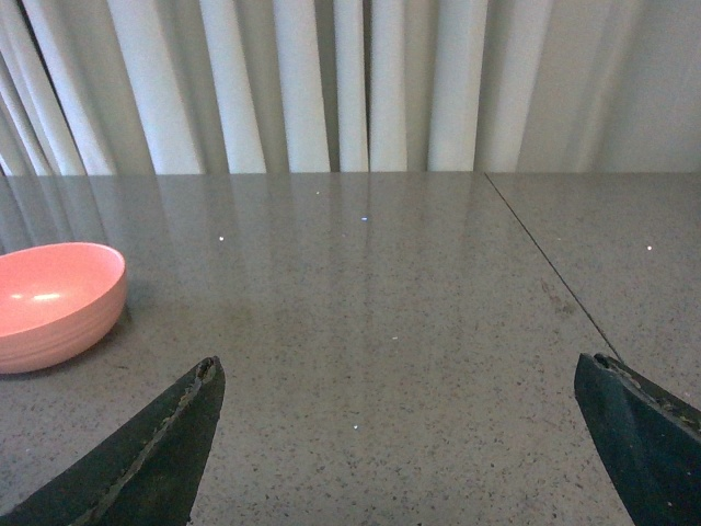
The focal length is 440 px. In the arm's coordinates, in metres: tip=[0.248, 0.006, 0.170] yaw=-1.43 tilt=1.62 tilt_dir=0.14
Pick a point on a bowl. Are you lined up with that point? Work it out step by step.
Bowl: at (55, 301)
Where the gripper would land if lowered vertically: below the picture
Error right in the picture ≈ -0.268 m
Error up in the picture ≈ 0.238 m
Picture right, in the arm's axes = (cos(yaw), sin(yaw)) = (cos(-1.43), sin(-1.43)) = (0.140, -0.990)
Picture up, in the arm's axes = (-sin(yaw), cos(yaw)) = (0.990, 0.140)
Move = error right × picture right + error up × picture up = -0.268 × (0.140, -0.990) + 0.238 × (0.990, 0.140) = (0.198, 0.299) m
Target = tip + move = (0.248, 0.006) + (0.198, 0.299) = (0.446, 0.305) m
Distance to move = √(0.198² + 0.299²) = 0.359 m
Lined up (within 0.02 m)? 0.359 ≥ 0.02, so no
